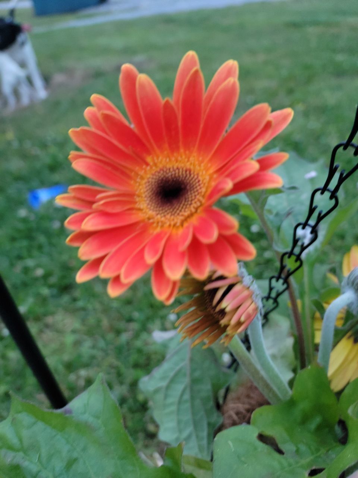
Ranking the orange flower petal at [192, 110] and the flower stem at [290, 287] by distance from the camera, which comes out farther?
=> the flower stem
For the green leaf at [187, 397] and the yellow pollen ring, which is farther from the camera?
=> the green leaf
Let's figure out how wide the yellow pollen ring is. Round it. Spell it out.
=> three centimetres
